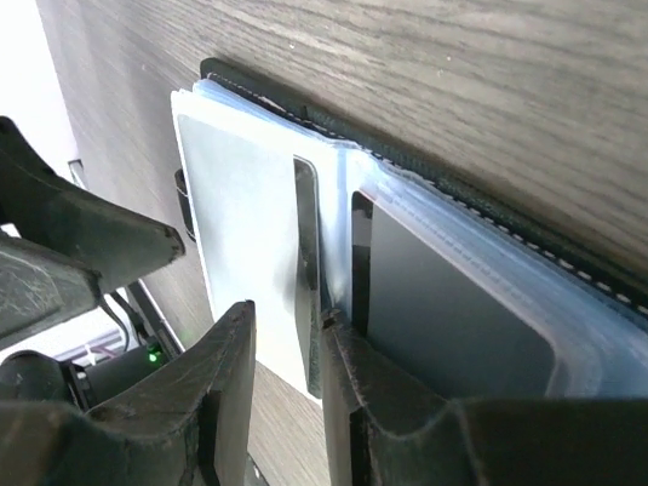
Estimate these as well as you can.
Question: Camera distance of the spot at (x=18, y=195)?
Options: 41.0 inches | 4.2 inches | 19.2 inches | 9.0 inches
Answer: 9.0 inches

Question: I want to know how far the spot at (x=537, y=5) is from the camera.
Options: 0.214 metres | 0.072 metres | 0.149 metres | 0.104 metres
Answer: 0.072 metres

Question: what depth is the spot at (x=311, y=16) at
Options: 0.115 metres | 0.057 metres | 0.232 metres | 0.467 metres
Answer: 0.115 metres

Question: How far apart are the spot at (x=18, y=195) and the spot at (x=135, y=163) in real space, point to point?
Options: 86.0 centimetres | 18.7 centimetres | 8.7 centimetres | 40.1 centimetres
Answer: 8.7 centimetres

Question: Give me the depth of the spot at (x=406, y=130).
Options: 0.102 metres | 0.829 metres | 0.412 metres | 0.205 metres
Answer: 0.102 metres

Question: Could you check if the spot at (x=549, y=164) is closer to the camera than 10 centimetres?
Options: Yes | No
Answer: Yes

